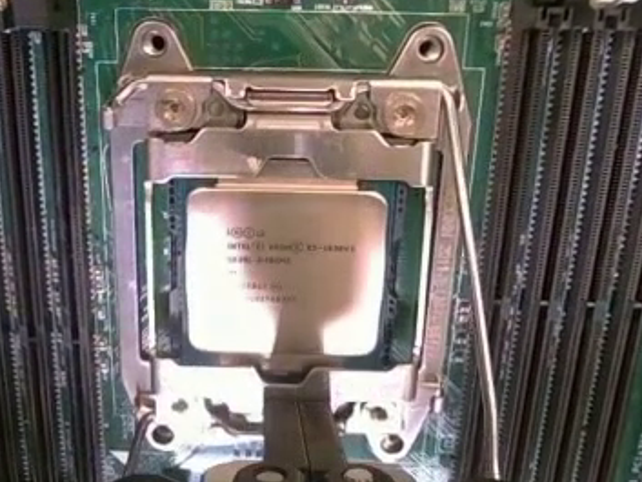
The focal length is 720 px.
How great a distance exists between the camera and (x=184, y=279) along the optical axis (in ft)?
0.502

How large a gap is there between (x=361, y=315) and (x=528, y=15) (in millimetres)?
69

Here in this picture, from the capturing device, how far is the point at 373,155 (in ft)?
0.479

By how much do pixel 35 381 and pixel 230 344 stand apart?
50mm

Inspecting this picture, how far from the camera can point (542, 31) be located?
0.140 meters

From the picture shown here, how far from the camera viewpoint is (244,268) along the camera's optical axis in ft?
0.499

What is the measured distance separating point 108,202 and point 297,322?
49mm

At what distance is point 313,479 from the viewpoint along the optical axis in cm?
11.8

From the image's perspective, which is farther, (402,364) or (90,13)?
(402,364)

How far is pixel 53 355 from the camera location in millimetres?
165

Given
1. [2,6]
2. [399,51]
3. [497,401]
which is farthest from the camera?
[497,401]

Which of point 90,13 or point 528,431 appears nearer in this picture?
point 90,13

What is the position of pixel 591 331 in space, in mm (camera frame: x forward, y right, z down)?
(167, 60, 20)

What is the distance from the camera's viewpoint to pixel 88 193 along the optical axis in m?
0.152

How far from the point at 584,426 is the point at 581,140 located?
70mm

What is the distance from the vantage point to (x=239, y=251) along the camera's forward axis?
0.151 meters

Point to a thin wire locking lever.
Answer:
(477, 297)

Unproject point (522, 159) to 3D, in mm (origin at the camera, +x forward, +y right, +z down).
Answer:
(153, 41, -17)

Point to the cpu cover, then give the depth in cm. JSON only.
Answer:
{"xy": [275, 113], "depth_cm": 14.4}
